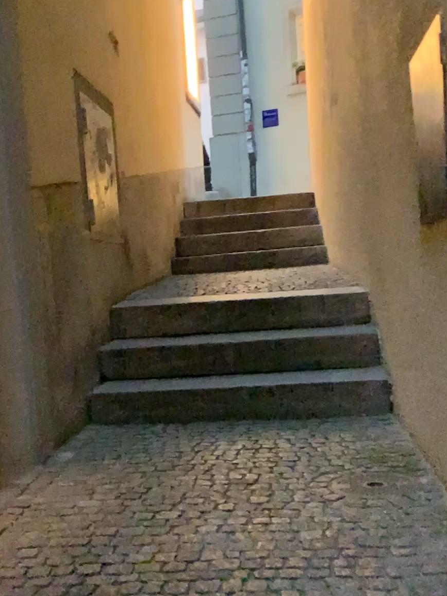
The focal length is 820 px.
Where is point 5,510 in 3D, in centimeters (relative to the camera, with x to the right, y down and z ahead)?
(-66, 65, 247)

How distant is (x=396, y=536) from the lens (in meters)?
2.06

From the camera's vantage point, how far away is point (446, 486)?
246 cm

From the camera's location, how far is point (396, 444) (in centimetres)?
307

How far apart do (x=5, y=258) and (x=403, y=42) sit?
1594 millimetres

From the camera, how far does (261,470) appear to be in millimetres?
2767

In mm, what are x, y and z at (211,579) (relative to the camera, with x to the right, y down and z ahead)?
(-29, 647, 1861)

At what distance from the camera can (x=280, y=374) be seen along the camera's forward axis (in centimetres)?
388

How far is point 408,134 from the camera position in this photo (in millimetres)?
2819

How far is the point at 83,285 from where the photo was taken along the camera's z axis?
3838 mm

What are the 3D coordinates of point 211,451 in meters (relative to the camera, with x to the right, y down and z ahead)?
(-0.05, 0.58, 3.08)

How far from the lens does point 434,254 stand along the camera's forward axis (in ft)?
8.42

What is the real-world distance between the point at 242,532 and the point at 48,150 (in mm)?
1972

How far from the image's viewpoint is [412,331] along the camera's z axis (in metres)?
3.12

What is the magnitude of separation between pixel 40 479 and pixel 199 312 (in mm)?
1813
